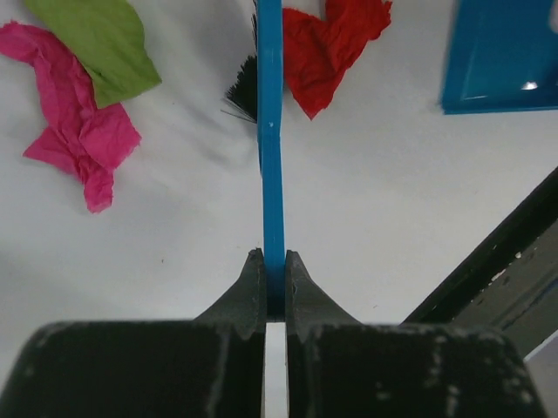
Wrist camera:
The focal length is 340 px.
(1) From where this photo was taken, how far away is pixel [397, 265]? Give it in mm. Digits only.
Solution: 291
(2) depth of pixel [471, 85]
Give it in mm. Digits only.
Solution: 234
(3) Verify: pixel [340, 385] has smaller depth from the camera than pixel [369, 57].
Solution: Yes
